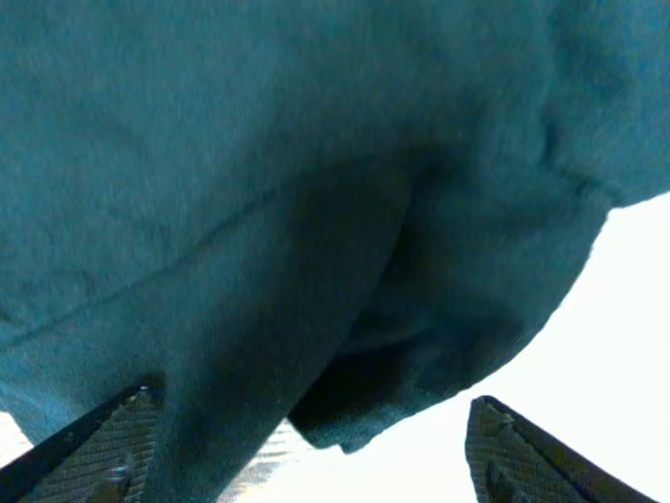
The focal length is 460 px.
Give the fingertip-relative position of the dark fabric at (x=261, y=201), gripper frame. No need to be exact. Left by 0.01 m; up by 0.03 m; forward by 0.03 m.
